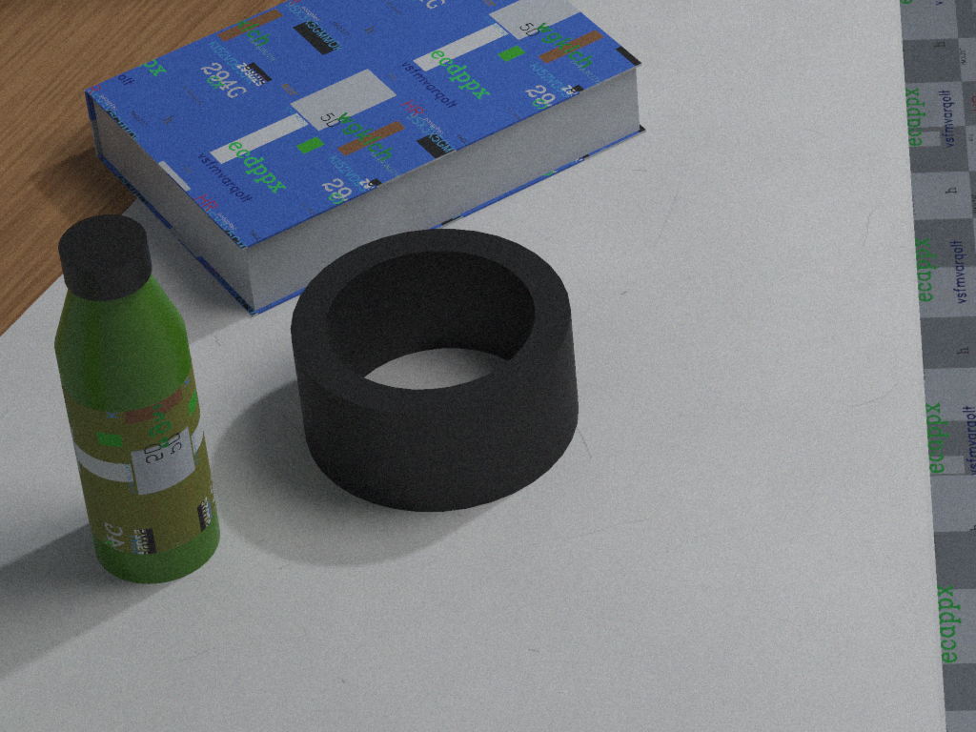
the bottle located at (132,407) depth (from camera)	132 cm
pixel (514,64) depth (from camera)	153 cm
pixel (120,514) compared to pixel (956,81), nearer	Pixel (120,514)
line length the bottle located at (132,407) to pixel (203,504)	6 cm
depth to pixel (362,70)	153 cm
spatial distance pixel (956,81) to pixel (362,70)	144 cm
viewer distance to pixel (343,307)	142 cm
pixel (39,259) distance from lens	151 cm
